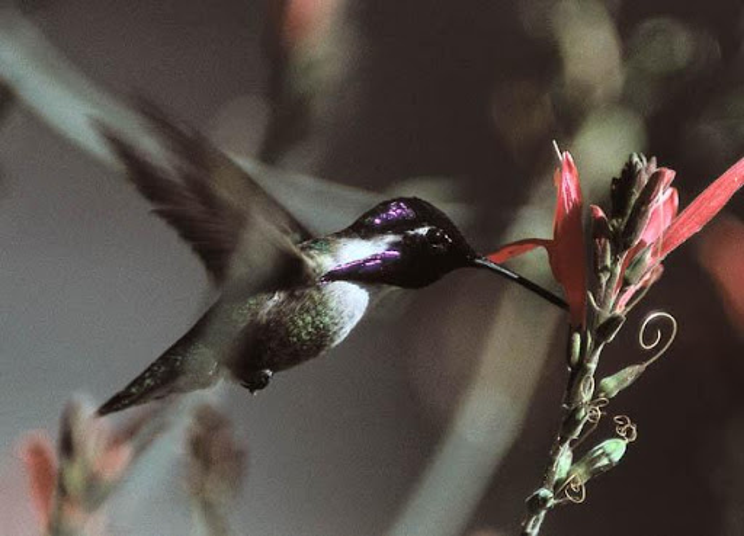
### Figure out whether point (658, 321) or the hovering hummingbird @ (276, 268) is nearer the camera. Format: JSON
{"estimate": "hovering hummingbird @ (276, 268)"}

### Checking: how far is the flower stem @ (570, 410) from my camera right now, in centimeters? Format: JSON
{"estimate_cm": 21.7}

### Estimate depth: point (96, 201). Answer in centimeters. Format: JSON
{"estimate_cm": 24.0}

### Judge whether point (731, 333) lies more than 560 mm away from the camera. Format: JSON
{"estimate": false}

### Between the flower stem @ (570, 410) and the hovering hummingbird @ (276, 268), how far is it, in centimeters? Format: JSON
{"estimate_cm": 5.9}

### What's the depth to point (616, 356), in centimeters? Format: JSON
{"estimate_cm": 27.2}

